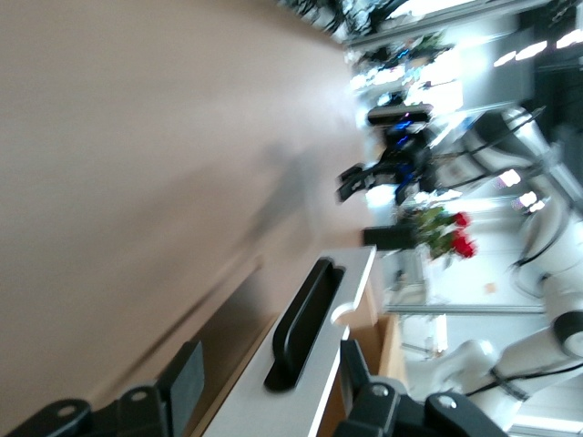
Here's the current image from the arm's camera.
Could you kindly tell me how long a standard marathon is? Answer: About 42.2 kilometres
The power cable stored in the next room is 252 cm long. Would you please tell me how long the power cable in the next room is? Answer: The power cable is 252 cm long.
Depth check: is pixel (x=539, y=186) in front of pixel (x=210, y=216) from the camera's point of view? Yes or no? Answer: No
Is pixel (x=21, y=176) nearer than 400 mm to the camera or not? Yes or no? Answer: Yes
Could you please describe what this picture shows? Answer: It is a sideways view from a robot's wrist of a tabletop workspace, with black gripper fingers in front, furniture nearby and another robot arm in a bright room behind.
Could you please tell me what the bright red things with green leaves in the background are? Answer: They are red flowers.
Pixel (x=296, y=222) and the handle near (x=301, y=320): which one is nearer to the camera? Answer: The handle near (x=301, y=320)
